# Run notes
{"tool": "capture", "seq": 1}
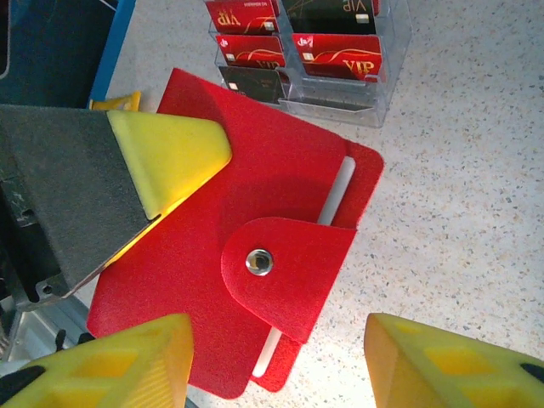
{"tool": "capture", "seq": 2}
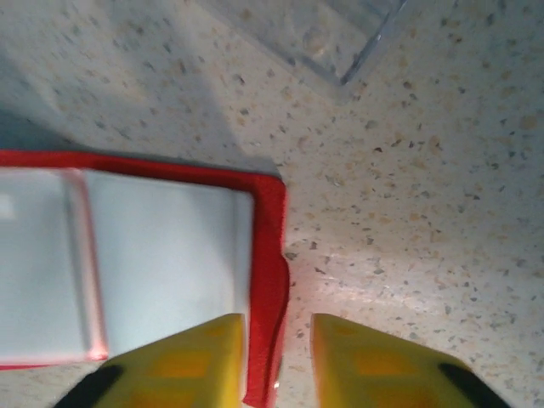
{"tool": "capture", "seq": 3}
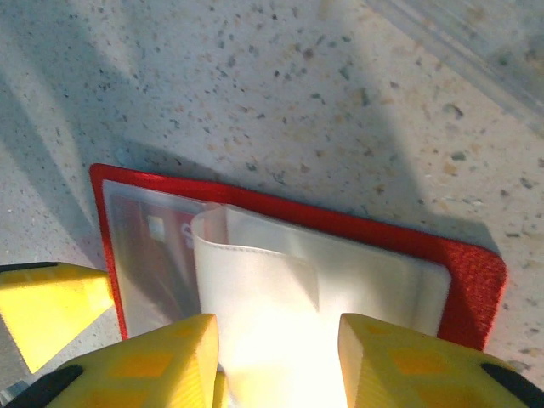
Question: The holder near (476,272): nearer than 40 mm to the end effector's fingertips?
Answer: No.

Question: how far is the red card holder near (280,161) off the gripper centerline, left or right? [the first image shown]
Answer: Right by 1 mm.

